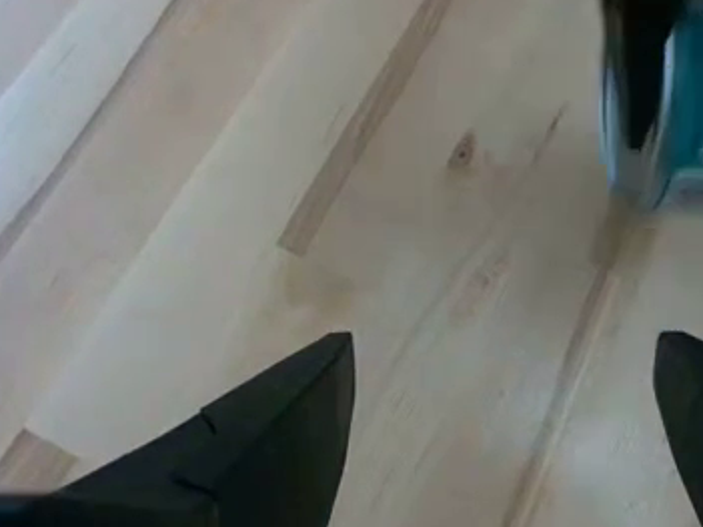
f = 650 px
- farther from camera (point (677,453) vs point (265,323)): point (265,323)
- depth of point (379,423): 23 cm
- point (677,453) → point (267,33) length: 24 cm
- more remote of point (159,165) and point (449,513): point (159,165)
- depth order point (267,33) vs point (619,61) - farther: point (267,33)
